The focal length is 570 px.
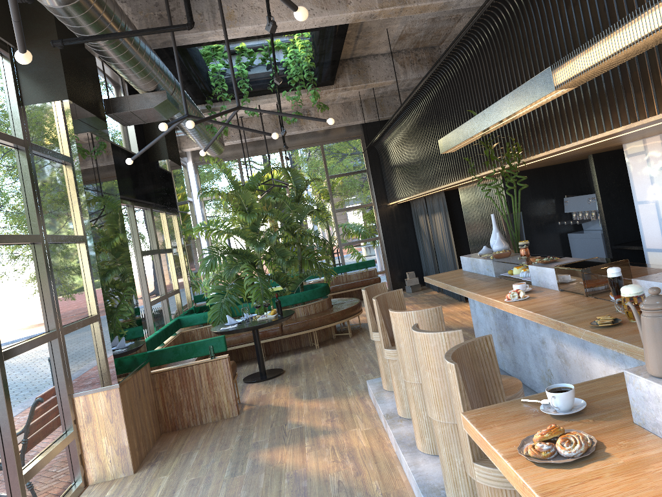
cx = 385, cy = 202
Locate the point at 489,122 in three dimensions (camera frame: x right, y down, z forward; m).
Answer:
(0.83, -0.64, 4.58)

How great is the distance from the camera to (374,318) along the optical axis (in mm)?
5441

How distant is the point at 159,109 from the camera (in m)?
6.16

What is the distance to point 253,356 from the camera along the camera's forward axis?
8.85 metres

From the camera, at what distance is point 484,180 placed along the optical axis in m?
8.23

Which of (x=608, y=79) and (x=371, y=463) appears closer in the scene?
(x=608, y=79)

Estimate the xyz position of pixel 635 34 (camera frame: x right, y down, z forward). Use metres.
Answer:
(1.14, -0.77, 2.62)

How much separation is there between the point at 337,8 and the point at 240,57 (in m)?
3.74

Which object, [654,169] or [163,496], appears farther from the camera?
[654,169]

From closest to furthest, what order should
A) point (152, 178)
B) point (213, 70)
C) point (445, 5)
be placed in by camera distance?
point (445, 5)
point (213, 70)
point (152, 178)

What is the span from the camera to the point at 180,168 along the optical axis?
9751mm

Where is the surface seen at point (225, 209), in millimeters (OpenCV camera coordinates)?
(-3676, 156, 13151)

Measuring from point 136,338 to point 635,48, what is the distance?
16.8 feet

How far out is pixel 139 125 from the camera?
8677 mm

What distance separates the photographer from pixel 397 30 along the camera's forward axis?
8517 mm

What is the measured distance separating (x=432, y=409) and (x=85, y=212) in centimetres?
357

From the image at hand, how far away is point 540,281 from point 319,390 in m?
3.29

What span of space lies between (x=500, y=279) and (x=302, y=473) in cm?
219

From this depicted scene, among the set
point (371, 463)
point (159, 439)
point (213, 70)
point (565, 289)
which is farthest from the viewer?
point (213, 70)

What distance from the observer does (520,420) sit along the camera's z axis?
180 centimetres

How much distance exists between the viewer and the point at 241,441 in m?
5.23

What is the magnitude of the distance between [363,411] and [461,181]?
3285 mm

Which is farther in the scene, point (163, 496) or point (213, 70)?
point (213, 70)
